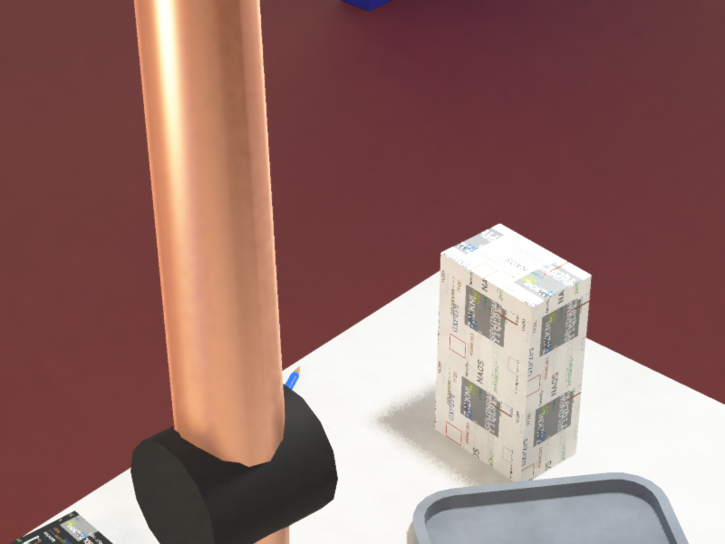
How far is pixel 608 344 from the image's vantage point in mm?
2948

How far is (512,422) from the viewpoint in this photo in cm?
149.2

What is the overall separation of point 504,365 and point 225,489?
0.363 m

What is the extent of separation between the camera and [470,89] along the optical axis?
11.728ft

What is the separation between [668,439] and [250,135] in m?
0.598

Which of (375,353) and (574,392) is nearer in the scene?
(574,392)

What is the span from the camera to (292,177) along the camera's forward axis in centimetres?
332.4

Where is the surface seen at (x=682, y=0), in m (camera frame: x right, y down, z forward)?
(0.596, -0.505, 3.871)

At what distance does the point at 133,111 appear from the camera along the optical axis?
3496 mm

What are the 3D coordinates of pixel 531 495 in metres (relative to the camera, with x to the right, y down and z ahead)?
(0.121, 0.160, 1.494)

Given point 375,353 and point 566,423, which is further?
point 375,353

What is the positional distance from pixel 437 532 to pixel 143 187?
1.897 m

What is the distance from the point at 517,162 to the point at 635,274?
0.359 m

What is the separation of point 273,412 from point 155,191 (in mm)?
150

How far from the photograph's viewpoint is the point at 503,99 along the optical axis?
354.6 cm

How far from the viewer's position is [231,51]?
3.433 ft

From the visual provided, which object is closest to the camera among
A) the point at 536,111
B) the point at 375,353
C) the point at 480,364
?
the point at 480,364

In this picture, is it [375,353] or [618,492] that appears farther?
[375,353]

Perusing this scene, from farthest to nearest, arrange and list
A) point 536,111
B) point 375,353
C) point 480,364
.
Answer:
1. point 536,111
2. point 375,353
3. point 480,364

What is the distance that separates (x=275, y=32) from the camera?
3.746m

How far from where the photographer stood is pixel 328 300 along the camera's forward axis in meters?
3.034

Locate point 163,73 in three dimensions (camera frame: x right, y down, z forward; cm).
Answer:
(-10.1, -10.0, 105.2)

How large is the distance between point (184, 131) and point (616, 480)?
1.838 ft
